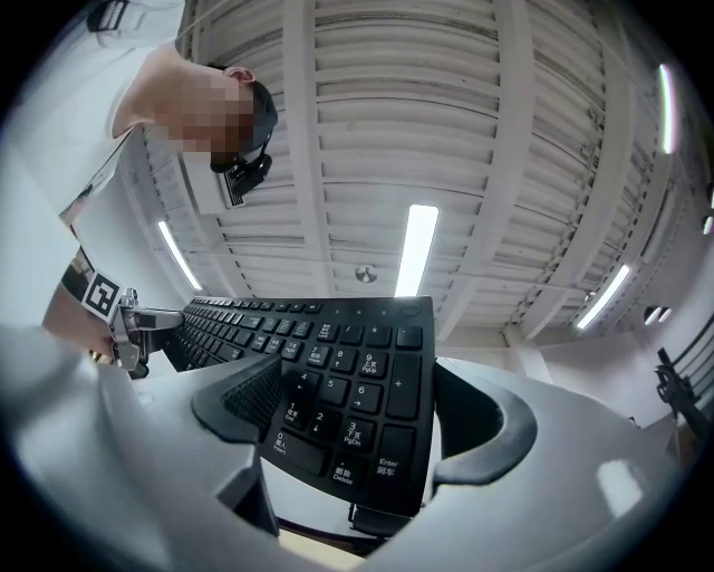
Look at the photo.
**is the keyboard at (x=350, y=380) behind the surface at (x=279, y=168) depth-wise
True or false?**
false

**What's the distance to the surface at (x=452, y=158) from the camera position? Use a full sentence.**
In this image, the depth of the surface at (x=452, y=158) is roughly 112 centimetres.

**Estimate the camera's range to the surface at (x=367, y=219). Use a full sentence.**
Looking through the camera, the surface at (x=367, y=219) is about 162 centimetres away.

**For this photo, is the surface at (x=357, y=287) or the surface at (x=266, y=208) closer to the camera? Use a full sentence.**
Of the surface at (x=357, y=287) and the surface at (x=266, y=208), the camera is closer to the surface at (x=266, y=208).

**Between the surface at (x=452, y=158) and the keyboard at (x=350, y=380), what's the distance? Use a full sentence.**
The surface at (x=452, y=158) and the keyboard at (x=350, y=380) are 172 centimetres apart.

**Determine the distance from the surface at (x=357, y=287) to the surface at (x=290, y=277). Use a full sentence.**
The Euclidean distance from the surface at (x=357, y=287) to the surface at (x=290, y=277) measures 96 centimetres.

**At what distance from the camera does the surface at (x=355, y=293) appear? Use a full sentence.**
The camera is separated from the surface at (x=355, y=293) by 229 centimetres.

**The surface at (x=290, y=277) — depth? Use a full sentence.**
The surface at (x=290, y=277) lies at roughly 227 centimetres from the camera.

